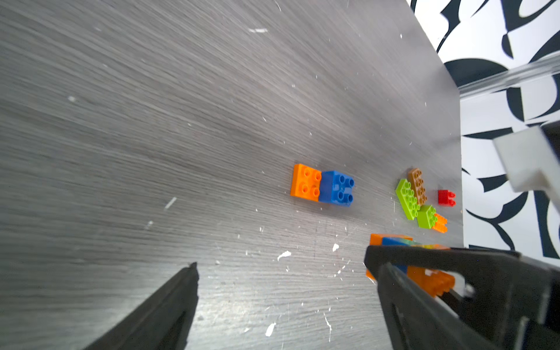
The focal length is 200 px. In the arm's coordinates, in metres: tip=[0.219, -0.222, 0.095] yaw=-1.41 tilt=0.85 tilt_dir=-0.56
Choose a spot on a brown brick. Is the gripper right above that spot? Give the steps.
Brown brick: pixel (417, 185)
Spot straight below the gripper: (222, 246)
Offset right in the picture ≈ 0.362 m
Offset up in the picture ≈ 0.056 m
Picture right, in the arm's axes = (cos(yaw), sin(yaw)) = (cos(-1.41), sin(-1.41)) = (0.160, -0.987)
Picture up, in the arm's axes = (-sin(yaw), cos(yaw)) = (0.987, 0.160)
Move = offset right × picture right + offset up × picture up = 0.362 × (0.160, -0.987) + 0.056 × (0.987, 0.160) = (0.113, -0.348) m
Target = tip + move = (0.219, -0.222) + (0.113, -0.348) = (0.332, -0.570) m
Length of the move = √(0.113² + (-0.348)²) = 0.366 m
Lined up (within 0.02 m)? 0.366 ≥ 0.02, so no
